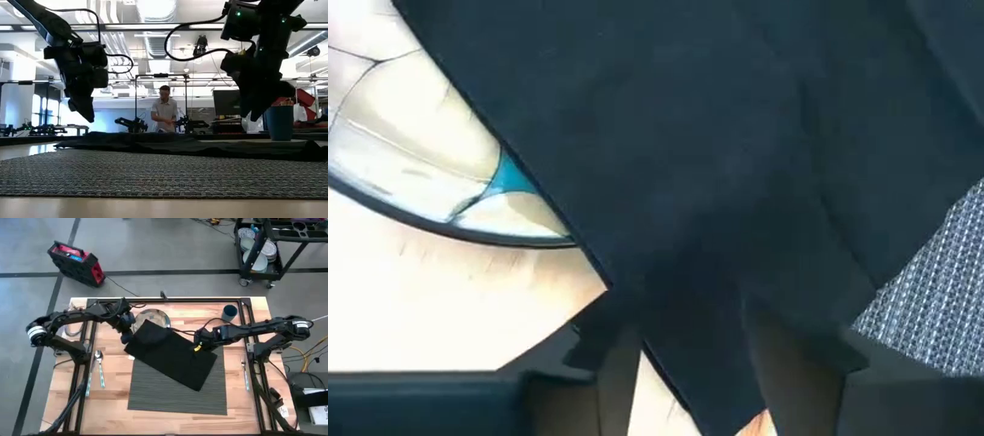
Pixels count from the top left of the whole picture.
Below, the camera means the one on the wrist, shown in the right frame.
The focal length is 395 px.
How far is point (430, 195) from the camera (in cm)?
12.5
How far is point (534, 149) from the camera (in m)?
0.140
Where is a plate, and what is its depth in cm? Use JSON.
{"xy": [399, 158], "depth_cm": 12.6}
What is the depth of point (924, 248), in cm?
21.6
